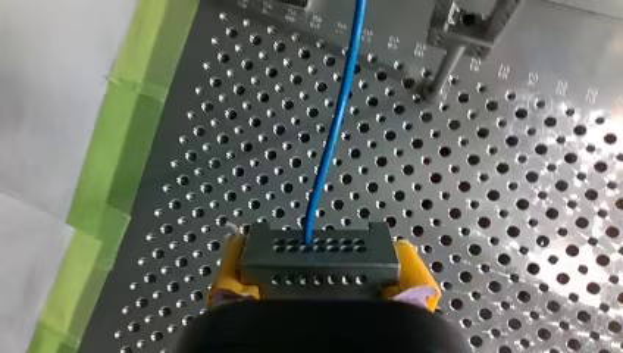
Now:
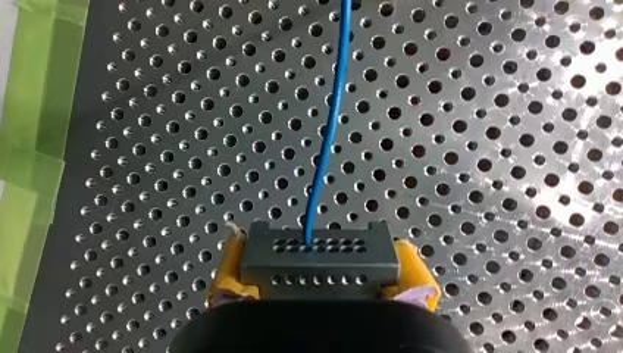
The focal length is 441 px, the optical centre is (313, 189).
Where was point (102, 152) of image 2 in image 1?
[165, 211]
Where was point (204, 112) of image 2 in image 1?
[259, 186]
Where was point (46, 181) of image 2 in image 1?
[111, 232]
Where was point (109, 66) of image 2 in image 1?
[181, 139]
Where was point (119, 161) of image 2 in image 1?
[179, 220]
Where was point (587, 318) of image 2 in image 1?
out of view
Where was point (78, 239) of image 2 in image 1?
[133, 286]
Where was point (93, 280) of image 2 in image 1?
[141, 325]
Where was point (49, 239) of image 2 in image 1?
[107, 283]
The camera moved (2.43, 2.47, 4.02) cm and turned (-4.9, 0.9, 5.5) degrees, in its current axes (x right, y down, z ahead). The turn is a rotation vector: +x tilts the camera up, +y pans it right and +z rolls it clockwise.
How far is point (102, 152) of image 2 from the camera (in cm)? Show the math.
In image 1: (165, 211)
Lens distortion: small
Corrected for the turn = (165, 211) rotated by (4.9, -0.9, -5.5) degrees = (159, 188)
Shift in x = 159 - 102 = 57 px
Pixels from centre = 159 - 313 = -154 px
Depth = (focal length * move right - pixels from centre * move ahead) / shift = (441 * 2.43 - (-154) * 4.02) / 57 = (1071.63 - (-619.08)) / 57 = 1690.71 / 57 = 29.7 cm
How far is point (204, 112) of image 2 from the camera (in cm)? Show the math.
In image 1: (259, 186)
Lens distortion: small
Corrected for the turn = (259, 186) rotated by (4.9, -0.9, -5.5) degrees = (250, 154)
Shift in x = 250 - 204 = 46 px
Pixels from centre = 250 - 313 = -63 px
Depth = (focal length * move right - pixels from centre * move ahead) / shift = (441 * 2.43 - (-63) * 4.02) / 46 = (1071.63 - (-253.26)) / 46 = 1324.89 / 46 = 28.8 cm
